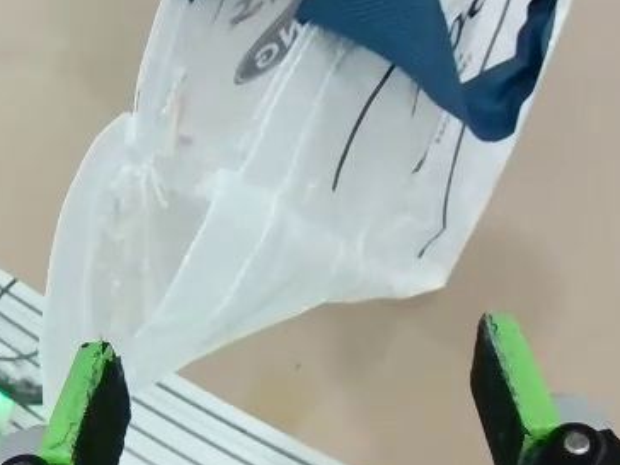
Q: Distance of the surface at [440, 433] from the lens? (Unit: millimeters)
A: 417 millimeters
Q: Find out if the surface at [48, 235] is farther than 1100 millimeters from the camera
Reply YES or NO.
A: NO
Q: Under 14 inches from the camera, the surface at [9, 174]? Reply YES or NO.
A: NO
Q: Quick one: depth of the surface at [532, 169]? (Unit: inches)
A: 15.4 inches
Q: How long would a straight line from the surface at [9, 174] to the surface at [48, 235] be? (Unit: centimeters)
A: 6.8 centimeters
